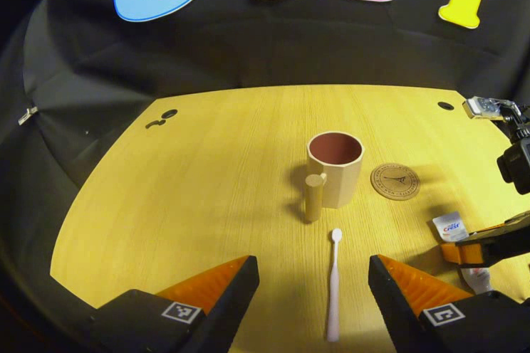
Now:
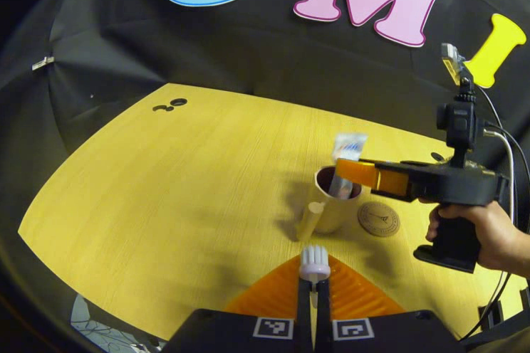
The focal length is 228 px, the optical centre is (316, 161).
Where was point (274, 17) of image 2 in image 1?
[235, 7]
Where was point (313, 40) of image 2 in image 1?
[281, 18]
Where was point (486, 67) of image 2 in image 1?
[466, 8]
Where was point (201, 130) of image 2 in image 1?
[195, 133]
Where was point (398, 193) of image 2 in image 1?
moved
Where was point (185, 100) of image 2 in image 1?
[175, 110]
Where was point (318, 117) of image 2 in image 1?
[311, 93]
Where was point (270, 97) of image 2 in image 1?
[257, 85]
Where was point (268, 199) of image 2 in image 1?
[273, 185]
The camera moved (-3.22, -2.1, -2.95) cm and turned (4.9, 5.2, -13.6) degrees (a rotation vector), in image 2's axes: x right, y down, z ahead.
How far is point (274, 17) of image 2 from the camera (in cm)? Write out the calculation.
In image 1: (235, 7)
Lens distortion: too large to triangulate
Depth: about 47.7 cm
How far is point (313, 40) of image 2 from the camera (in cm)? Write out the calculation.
In image 1: (281, 18)
Lens distortion: too large to triangulate
Depth: about 52.8 cm
